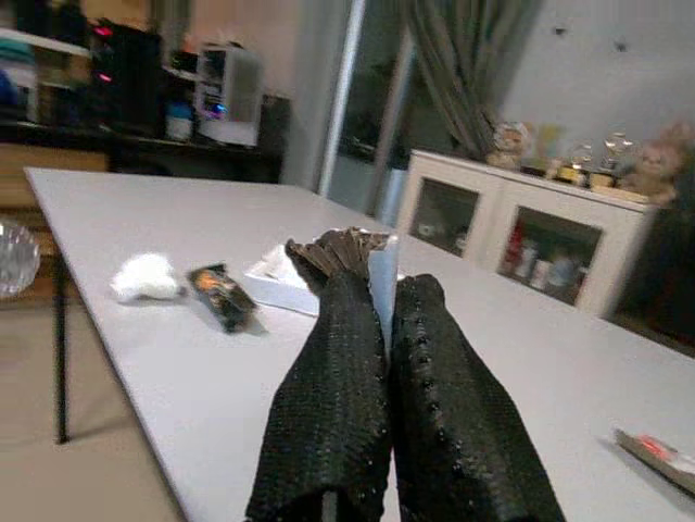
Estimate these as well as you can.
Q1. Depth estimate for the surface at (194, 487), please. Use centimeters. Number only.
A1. 26.2

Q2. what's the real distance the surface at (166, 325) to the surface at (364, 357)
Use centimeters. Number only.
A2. 41.0

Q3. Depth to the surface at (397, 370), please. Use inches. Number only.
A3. 2.7

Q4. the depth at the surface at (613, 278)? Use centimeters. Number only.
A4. 105.3

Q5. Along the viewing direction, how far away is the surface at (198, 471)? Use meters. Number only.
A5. 0.274

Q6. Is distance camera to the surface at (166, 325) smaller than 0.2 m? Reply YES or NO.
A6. NO

